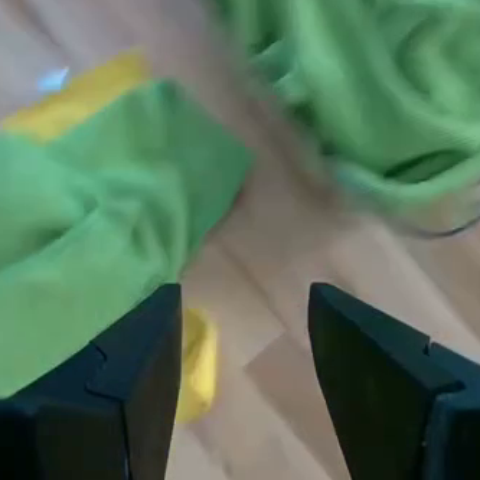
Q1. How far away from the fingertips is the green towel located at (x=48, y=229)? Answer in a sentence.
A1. The gap from the gripper tips to the green towel located at (x=48, y=229) is around 186 millimetres.

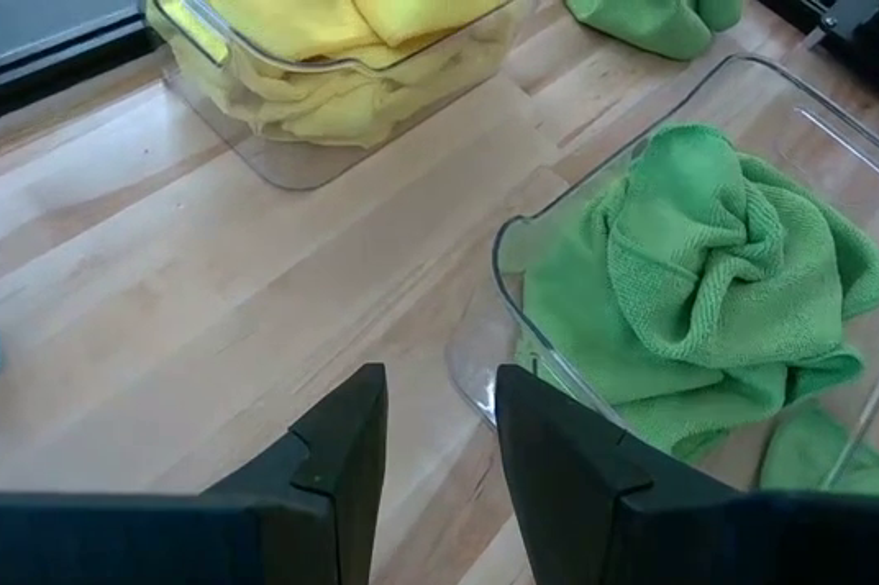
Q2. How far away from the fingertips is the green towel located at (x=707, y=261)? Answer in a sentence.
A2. The gap from the gripper tips to the green towel located at (x=707, y=261) is around 224 millimetres.

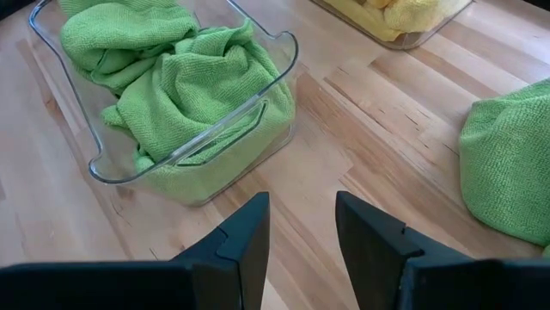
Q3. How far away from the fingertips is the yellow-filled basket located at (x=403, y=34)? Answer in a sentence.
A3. The gap from the gripper tips to the yellow-filled basket located at (x=403, y=34) is around 283 millimetres.

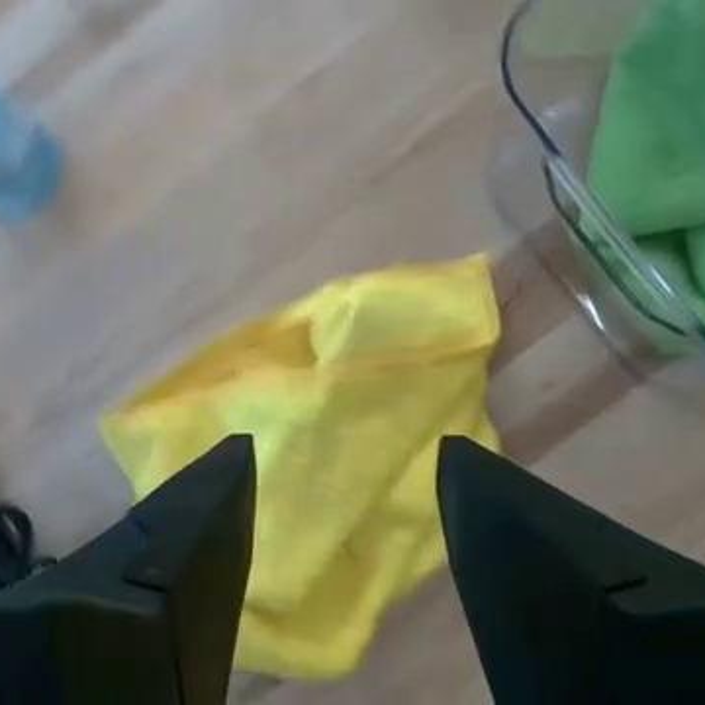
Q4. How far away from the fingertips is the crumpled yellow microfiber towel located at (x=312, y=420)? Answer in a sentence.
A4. The gap from the gripper tips to the crumpled yellow microfiber towel is around 152 millimetres.

